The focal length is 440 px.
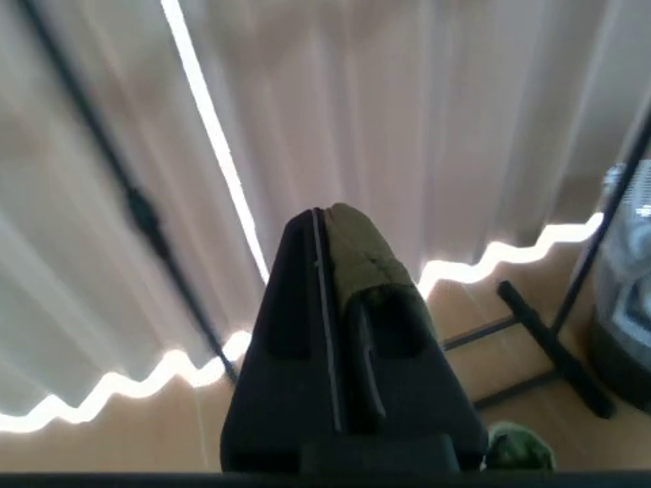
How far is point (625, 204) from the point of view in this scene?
81.2cm

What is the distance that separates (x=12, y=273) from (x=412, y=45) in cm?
86.0

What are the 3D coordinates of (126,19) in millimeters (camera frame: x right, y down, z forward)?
(-274, -310, 580)

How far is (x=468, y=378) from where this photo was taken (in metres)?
1.09

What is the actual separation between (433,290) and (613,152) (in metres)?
0.55

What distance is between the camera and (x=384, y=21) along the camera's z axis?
705 mm

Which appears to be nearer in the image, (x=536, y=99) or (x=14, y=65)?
(x=14, y=65)

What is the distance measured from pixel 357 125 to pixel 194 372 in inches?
30.55

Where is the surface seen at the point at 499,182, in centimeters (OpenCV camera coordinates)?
(39.9, -14.3, 104.1)

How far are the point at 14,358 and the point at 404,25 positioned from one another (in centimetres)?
107.8

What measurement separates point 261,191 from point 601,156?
33.22 inches

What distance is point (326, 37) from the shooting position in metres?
0.69

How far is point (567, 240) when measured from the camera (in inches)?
51.50

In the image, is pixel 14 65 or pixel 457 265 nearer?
pixel 14 65

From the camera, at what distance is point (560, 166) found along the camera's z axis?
42.68 inches

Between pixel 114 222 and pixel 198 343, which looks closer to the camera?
pixel 114 222

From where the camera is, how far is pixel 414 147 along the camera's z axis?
0.89 metres

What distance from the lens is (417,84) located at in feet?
2.59

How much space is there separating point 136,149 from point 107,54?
0.528 feet

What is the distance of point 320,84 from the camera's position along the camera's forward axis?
2.398 ft

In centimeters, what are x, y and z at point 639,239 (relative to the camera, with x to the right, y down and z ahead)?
(50.9, -0.8, 74.6)

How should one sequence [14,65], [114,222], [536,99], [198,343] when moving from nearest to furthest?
1. [14,65]
2. [114,222]
3. [536,99]
4. [198,343]

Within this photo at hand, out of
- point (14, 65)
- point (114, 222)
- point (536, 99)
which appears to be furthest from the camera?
point (536, 99)
